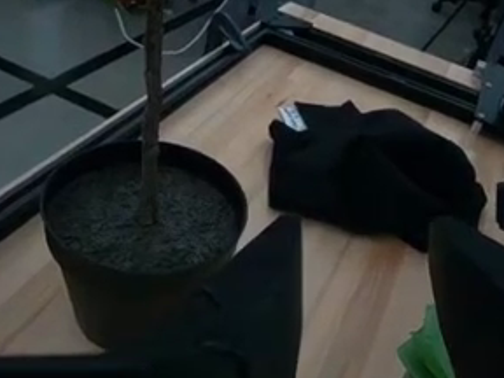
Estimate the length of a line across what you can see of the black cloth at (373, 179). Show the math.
Actual size ≈ 12.2 cm
Opposite edges: (359, 234), (391, 110)
Apparent size = √((391 − 359)² + (234 − 110)²) = 128 px
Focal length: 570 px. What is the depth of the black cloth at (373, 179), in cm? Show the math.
Depth = focal length × actual size ÷ apparent size = 570 × 12.2 ÷ 128 = 54.3 cm
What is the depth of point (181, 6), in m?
3.104
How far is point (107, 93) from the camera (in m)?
2.235
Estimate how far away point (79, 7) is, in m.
2.775
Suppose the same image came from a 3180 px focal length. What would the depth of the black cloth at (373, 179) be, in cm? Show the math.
Depth = focal length × actual size ÷ apparent size = 3180 × 12.2 ÷ 128 = 303.1 cm
